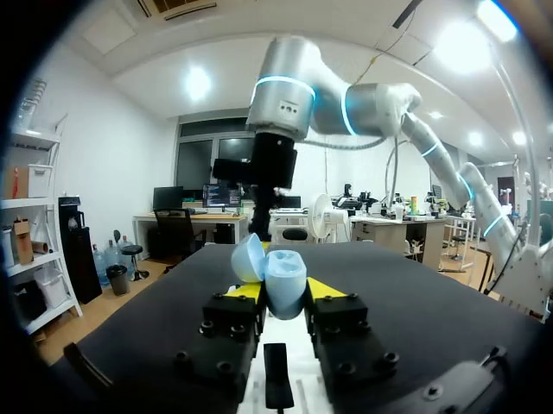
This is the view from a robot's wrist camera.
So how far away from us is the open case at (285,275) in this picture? 0.3 feet
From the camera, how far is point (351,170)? 8.8 feet
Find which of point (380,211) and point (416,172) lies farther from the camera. Point (416,172)
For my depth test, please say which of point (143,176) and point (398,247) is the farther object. Point (143,176)
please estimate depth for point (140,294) 0.8 feet
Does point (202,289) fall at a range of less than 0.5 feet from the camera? Nope
